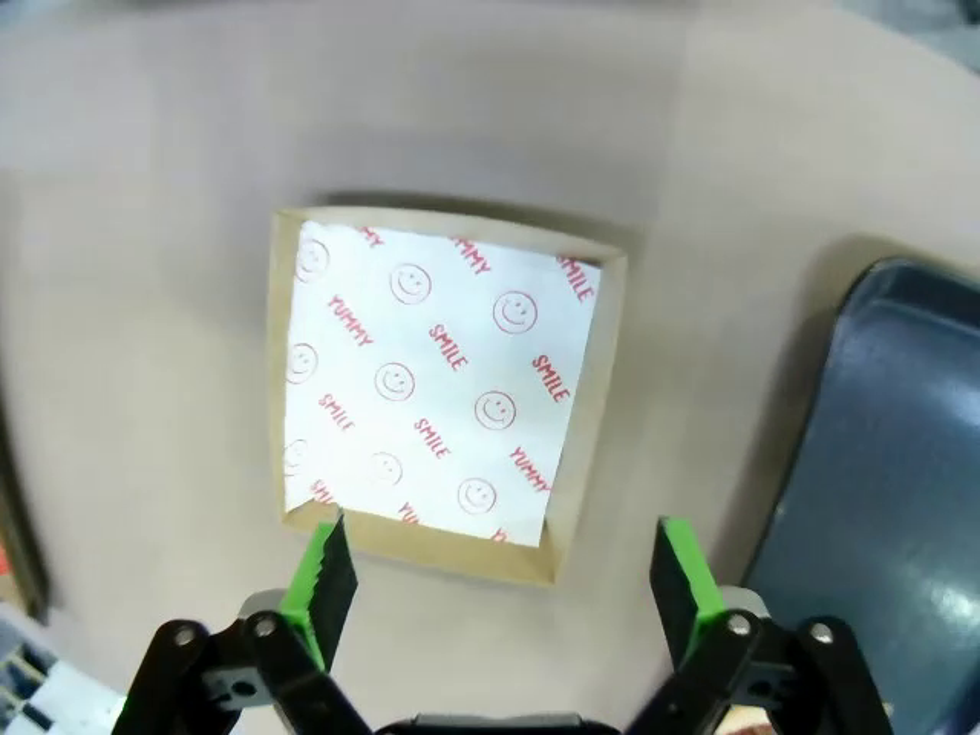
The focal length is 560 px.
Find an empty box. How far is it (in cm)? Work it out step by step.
Pixel: (431, 548)
Edge pixels: (270, 364), (601, 416)
Span in pixels = sqrt((601 - 270)^2 + (416 - 364)^2) = 335 px
Physical span: about 14.1 cm
Depth = focal length * physical span / span in pixels = 560 * 14.1 / 335 = 23.6 cm
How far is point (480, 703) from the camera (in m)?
0.298
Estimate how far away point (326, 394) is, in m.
0.237
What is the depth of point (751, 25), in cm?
16.5
